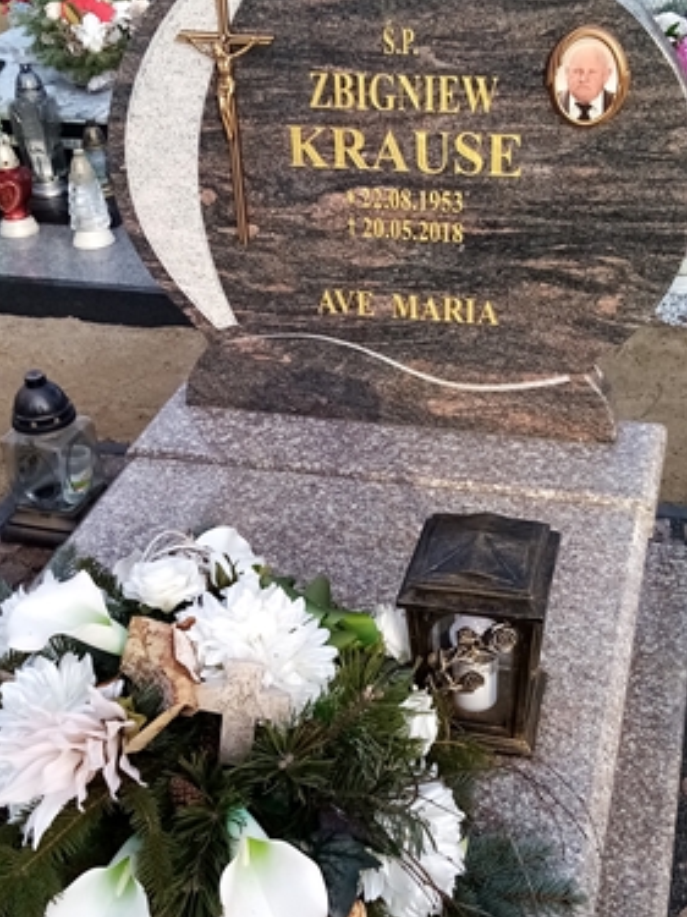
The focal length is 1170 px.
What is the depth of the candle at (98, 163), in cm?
330.4
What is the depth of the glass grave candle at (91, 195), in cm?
305.1
